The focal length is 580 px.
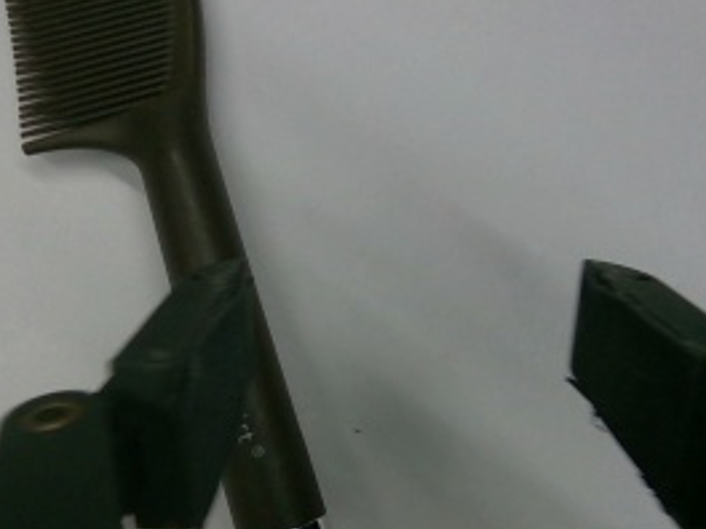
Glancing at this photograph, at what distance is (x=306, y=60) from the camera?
0.551 ft

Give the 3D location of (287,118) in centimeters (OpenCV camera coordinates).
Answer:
(-1.8, -4.1, 16.2)

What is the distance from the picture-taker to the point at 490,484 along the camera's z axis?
0.142 meters

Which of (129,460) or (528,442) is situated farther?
(528,442)

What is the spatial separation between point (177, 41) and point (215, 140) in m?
0.027

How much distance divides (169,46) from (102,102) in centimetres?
2.3

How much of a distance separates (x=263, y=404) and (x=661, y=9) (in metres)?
0.182

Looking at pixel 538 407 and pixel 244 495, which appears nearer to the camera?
pixel 244 495

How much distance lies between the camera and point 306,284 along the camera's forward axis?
0.492ft

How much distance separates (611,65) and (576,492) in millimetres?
128

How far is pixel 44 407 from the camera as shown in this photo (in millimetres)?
64

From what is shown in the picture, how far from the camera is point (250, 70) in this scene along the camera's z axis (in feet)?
0.542

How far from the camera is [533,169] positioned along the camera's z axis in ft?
0.548

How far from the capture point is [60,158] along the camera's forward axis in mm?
152

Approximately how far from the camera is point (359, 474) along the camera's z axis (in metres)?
0.139

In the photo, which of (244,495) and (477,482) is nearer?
(244,495)

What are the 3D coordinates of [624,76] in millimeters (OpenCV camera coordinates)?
(85, -59, 180)
